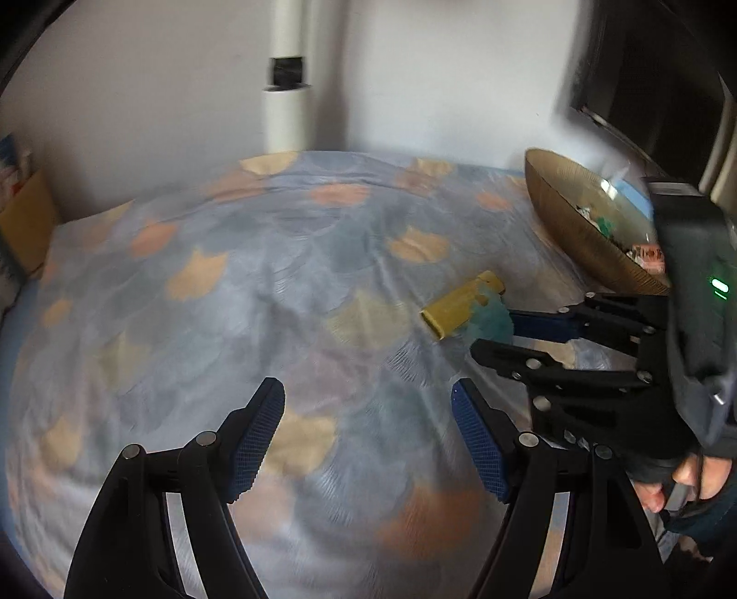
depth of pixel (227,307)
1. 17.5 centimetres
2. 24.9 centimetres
1.
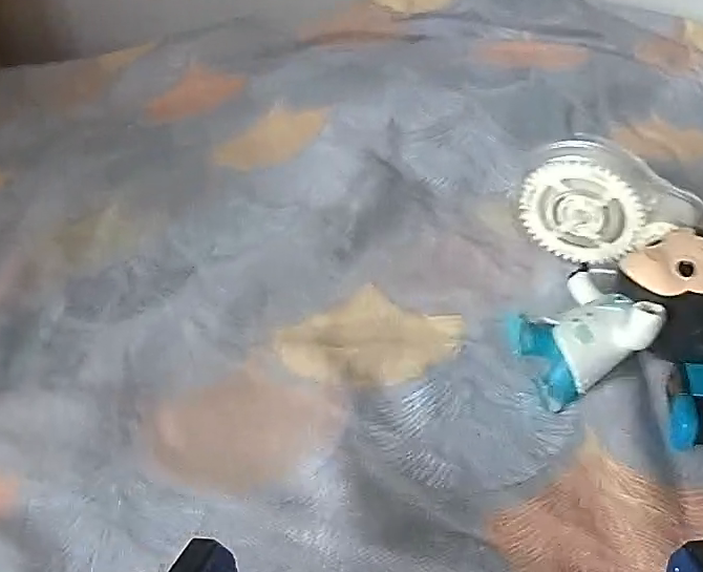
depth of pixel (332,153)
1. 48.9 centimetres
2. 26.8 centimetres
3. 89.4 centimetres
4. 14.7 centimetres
2.
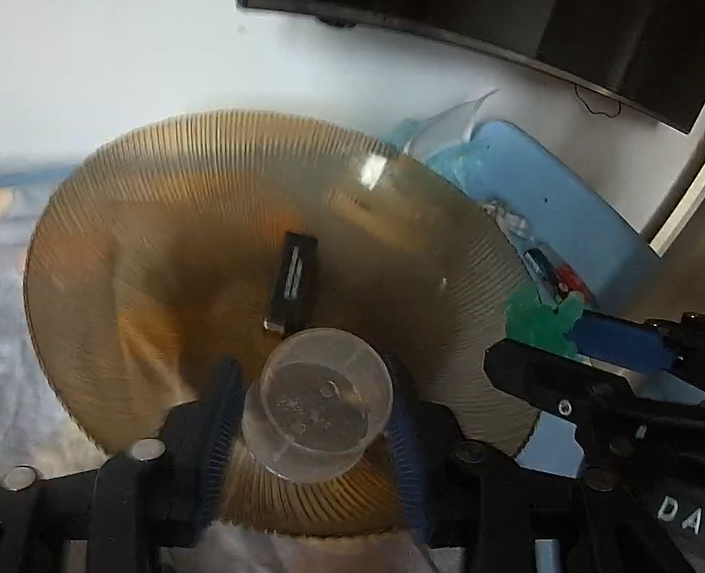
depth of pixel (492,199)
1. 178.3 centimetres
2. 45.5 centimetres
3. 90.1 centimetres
2.
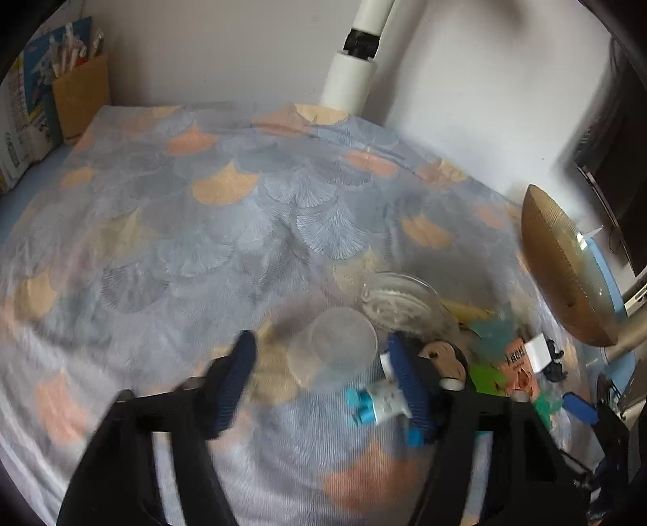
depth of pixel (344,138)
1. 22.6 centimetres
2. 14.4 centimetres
1.
